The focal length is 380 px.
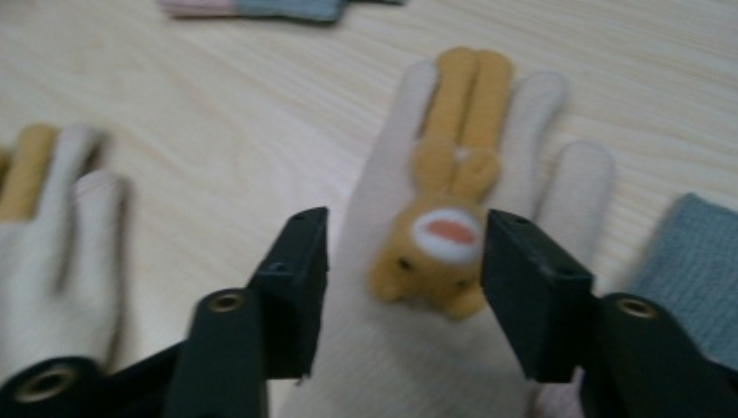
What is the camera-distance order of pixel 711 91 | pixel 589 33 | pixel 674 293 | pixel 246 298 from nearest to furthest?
pixel 246 298, pixel 674 293, pixel 711 91, pixel 589 33

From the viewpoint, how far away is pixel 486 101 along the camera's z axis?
176 mm

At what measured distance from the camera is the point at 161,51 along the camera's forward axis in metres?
0.230

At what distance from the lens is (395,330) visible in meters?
0.142

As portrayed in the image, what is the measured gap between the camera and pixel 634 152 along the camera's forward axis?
170mm

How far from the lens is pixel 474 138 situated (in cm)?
16.9

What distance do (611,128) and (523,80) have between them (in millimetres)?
47

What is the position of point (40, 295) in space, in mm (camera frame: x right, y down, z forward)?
(-136, 36, 156)

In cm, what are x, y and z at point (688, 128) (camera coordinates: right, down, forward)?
(14.8, -3.7, 17.3)

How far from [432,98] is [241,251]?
11.2 cm

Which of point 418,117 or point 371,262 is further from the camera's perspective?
point 418,117

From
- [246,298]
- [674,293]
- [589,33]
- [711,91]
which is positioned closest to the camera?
[246,298]

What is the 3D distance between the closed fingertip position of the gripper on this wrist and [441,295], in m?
0.039

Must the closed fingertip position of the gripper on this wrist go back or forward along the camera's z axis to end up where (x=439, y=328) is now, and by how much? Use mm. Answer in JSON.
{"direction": "forward", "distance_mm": 29}

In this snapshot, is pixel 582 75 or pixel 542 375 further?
pixel 582 75

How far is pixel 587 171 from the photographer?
6.62 inches

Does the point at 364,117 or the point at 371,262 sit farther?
the point at 364,117

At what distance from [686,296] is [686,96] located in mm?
110

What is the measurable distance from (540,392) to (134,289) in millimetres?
161

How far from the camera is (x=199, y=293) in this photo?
15.4cm

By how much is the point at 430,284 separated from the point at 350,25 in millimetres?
170

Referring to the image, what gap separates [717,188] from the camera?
158 millimetres

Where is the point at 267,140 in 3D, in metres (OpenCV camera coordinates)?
(-0.051, -0.034, 0.190)

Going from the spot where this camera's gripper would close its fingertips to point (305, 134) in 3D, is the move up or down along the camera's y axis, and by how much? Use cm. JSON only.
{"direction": "up", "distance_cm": 4.3}

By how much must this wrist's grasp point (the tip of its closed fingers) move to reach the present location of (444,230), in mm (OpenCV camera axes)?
(17, 1, 16)

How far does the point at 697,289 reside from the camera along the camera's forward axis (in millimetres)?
131
